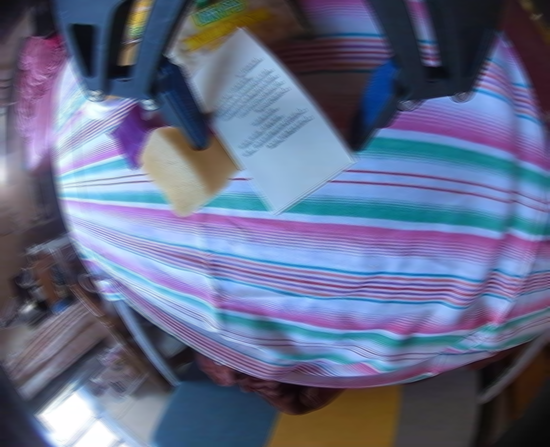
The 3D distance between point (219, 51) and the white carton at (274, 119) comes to 54 mm.
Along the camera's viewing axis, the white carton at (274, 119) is 95 mm out.
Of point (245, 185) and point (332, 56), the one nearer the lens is point (332, 56).
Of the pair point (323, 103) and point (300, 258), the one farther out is point (300, 258).
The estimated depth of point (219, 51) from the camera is 89 mm.
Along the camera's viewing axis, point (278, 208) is 109 mm out.
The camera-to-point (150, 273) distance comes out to 250 mm.
